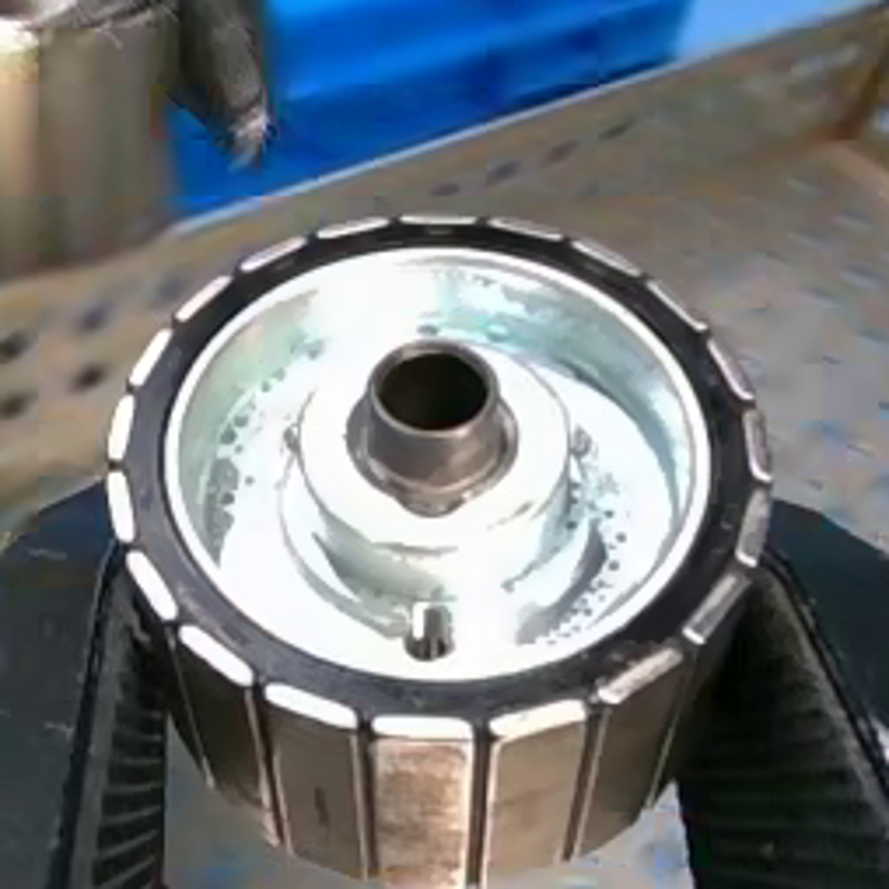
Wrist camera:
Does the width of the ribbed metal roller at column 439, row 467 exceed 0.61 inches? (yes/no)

Yes.

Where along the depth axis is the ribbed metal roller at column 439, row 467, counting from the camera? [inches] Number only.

2.9

